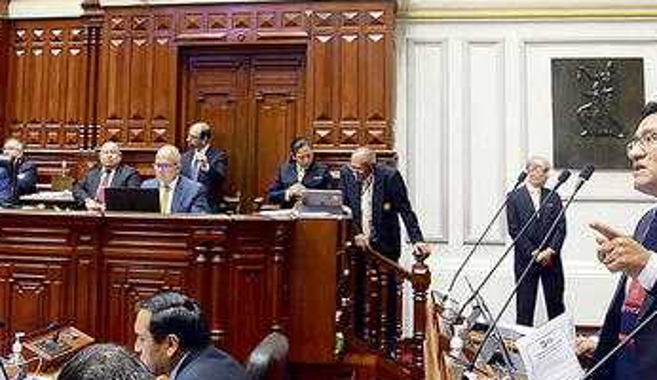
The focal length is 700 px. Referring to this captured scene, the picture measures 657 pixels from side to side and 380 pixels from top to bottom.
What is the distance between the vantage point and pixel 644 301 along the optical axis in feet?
6.58

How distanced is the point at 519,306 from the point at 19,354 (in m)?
3.89

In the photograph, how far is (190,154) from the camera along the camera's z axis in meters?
5.92

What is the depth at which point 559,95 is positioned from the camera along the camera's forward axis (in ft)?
21.7

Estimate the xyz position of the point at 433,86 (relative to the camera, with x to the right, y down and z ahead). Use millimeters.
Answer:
(958, -968, 6698)

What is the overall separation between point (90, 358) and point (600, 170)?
231 inches

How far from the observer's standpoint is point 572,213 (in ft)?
21.4

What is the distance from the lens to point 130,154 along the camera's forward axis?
21.1 ft

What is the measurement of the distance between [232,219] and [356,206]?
7.57 ft

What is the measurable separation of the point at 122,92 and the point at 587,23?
4.32 metres

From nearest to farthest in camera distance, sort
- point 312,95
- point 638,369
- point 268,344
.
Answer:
point 638,369 < point 268,344 < point 312,95

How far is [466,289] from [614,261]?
16.4 feet

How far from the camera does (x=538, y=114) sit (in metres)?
6.66

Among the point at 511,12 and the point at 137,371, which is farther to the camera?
the point at 511,12

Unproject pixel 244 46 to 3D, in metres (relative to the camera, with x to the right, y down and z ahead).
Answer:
(-0.80, -1.34, 6.48)

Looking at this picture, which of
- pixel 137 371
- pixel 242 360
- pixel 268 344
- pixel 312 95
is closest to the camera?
pixel 137 371

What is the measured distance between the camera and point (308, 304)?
3666 millimetres

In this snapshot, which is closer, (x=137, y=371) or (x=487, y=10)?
(x=137, y=371)

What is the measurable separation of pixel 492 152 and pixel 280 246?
368 centimetres

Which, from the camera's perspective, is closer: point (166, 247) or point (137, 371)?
point (137, 371)

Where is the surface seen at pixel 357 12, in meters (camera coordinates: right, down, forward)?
(0.25, -1.60, 6.37)

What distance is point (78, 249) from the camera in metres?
3.48

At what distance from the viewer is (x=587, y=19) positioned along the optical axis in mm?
6654
